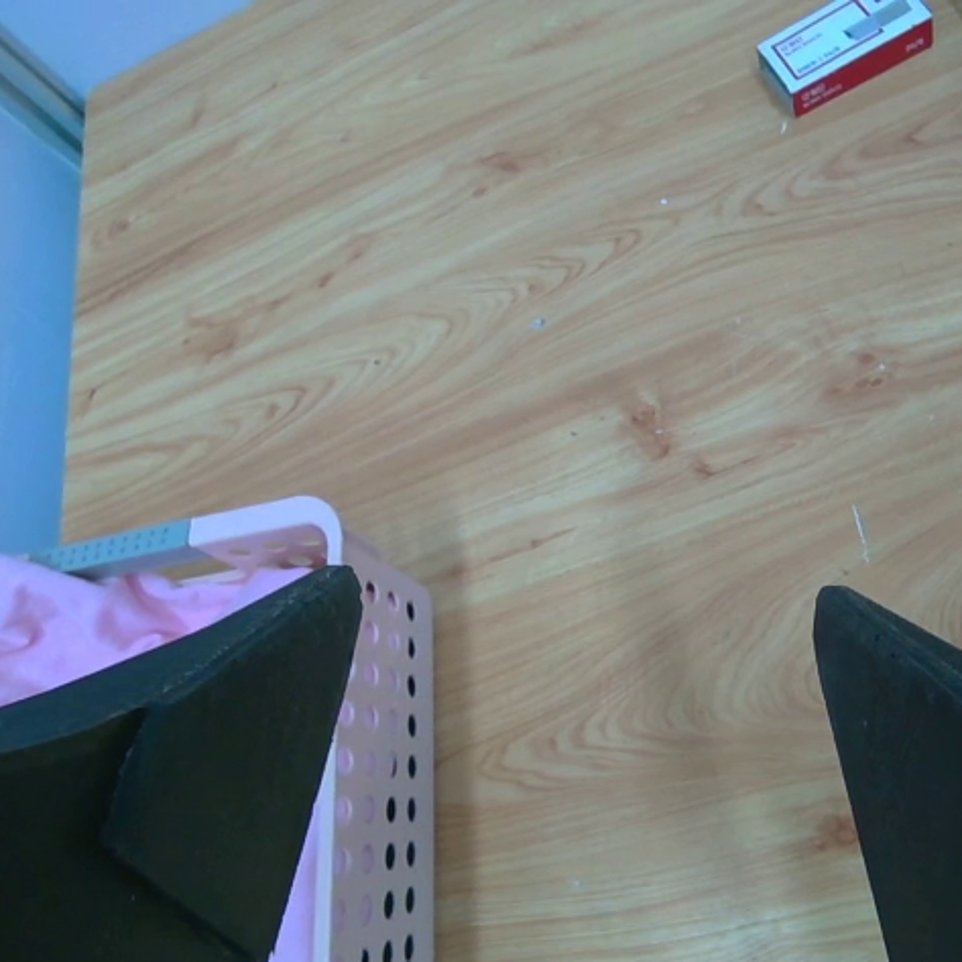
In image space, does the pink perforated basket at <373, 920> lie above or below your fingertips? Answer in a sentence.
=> In the picture, the pink perforated basket at <373, 920> is below the fingertips.
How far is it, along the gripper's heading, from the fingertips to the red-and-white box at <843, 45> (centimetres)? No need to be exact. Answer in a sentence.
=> The axial distance from the jaws to the red-and-white box at <843, 45> is 30 centimetres.
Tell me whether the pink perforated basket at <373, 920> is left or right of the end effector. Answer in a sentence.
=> For alignment with the pink perforated basket at <373, 920>, the direction of travel is left.
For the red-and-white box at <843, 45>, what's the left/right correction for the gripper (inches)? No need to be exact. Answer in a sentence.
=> Seen from the wrist camera, the red-and-white box at <843, 45> is offset from the fingertips by 4 inches right.
